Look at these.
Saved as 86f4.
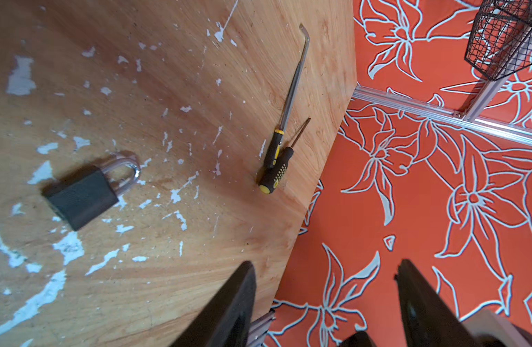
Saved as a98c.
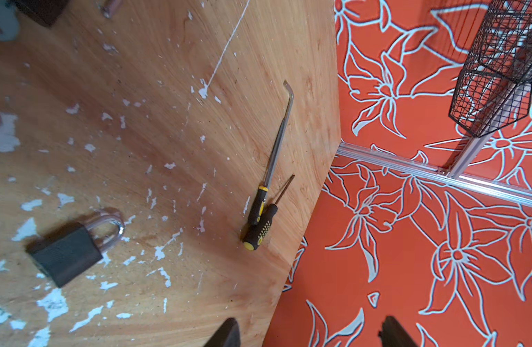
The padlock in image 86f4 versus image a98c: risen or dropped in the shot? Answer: risen
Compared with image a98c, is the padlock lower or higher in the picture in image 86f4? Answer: higher
